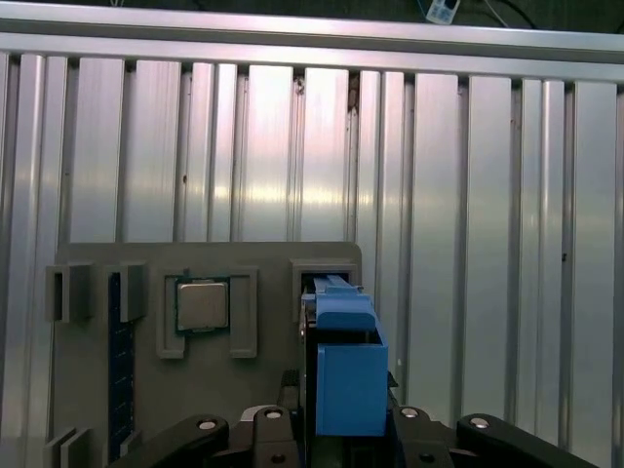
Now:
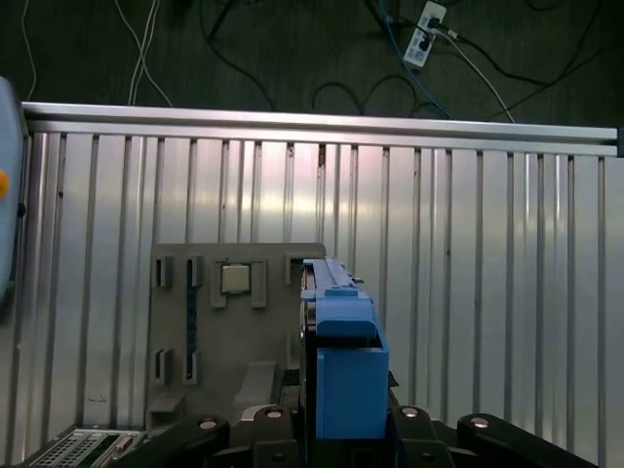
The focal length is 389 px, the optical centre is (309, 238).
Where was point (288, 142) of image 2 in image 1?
[294, 68]
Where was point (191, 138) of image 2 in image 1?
[126, 60]
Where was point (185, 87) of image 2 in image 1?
hidden
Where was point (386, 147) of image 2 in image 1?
[463, 77]
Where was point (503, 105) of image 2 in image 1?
hidden
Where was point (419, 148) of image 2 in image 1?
[520, 79]
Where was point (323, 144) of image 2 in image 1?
[355, 71]
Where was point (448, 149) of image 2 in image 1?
[569, 81]
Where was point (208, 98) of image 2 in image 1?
hidden
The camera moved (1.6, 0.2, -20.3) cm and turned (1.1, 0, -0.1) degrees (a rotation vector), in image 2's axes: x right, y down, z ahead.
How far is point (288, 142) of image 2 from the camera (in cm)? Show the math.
In image 1: (294, 68)
Lens distortion: small
Without the rotation = (294, 68) rotated by (-1.1, 0, 0.1) degrees = (294, 77)
Disparity in y = 77 - 142 = -65 px
Pixels from centre = 77 - 238 = -161 px
Depth = (focal length * move down - pixels from centre * move ahead) / disparity = (389 * 0.2 - (-161) * (-20.3)) / (-65) = (77.8 - 3268.3) / (-65) = -3190.5 / (-65) = 49.1 cm
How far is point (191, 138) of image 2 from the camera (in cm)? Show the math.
In image 1: (126, 60)
Lens distortion: small
Without the rotation = (126, 60) rotated by (-1.1, 0, 0.1) degrees = (128, 69)
Disparity in y = 69 - 138 = -69 px
Pixels from centre = 69 - 238 = -169 px
Depth = (focal length * move down - pixels from centre * move ahead) / disparity = (389 * 0.2 - (-169) * (-20.3)) / (-69) = (77.8 - 3430.7) / (-69) = -3352.9 / (-69) = 48.6 cm
